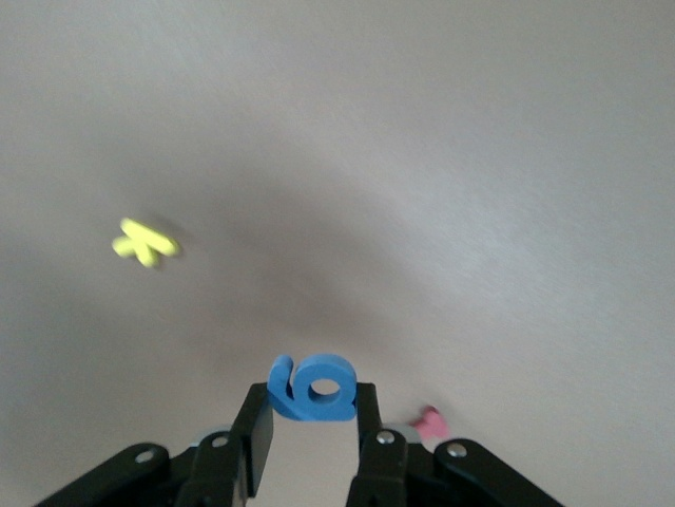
distance from the surface at [130, 183] to the surface at [61, 465] is roughly 7.6 inches
Measured from the camera, the small pink-red letter @ [427, 424] is 9.4 inches away.
From the surface at [373, 22] to the small pink-red letter @ [427, 424] it is 9.2 inches.
The image puts the surface at [61, 465] at a depth of 10.6 inches.
The camera is separated from the surface at [373, 22] by 9.0 inches.
Straight-line distance, the surface at [184, 94] to the surface at [111, 205]: 3.2 inches.
From the lens, the surface at [111, 205] is about 9.9 inches away.
